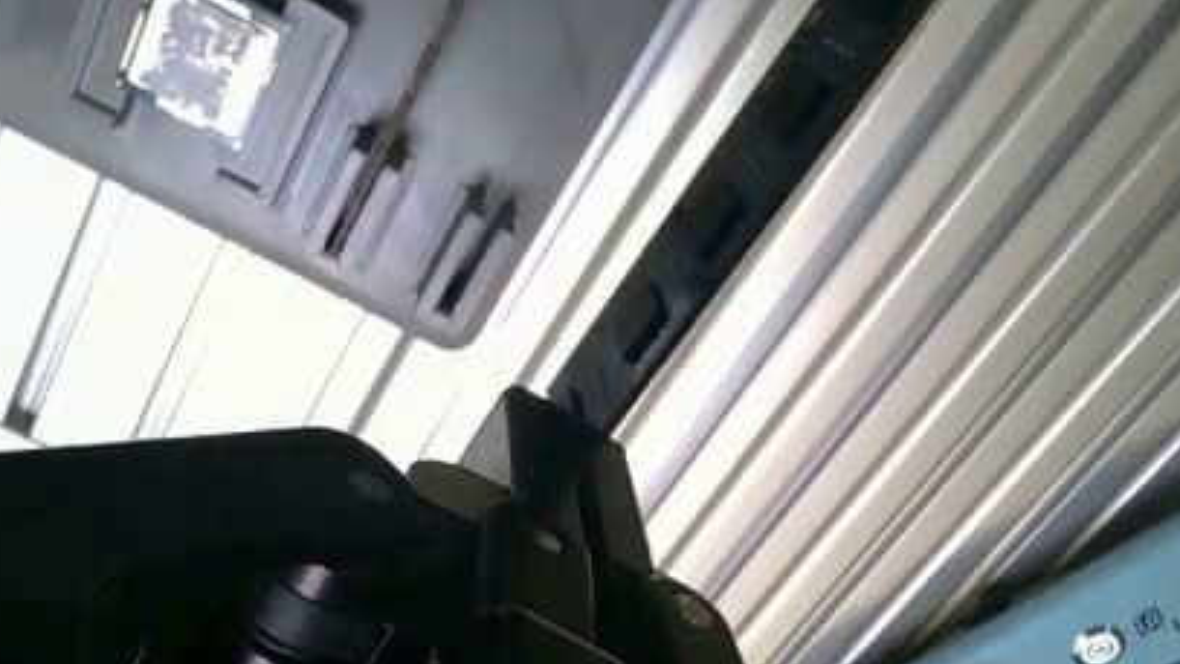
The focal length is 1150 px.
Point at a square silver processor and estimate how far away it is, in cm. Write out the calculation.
Location: (204, 44)
Endpoints: (139, 22), (266, 86)
Size in pixels = sqrt((266 - 139)^2 + (86 - 22)^2) = 142 px
Real size ≈ 3.6 cm
Distance = focal length * real size / size in pixels = 1150 * 3.6 / 142 = 29.2 cm
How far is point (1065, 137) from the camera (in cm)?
33.2
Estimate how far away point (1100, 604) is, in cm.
37.1
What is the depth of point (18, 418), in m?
0.38
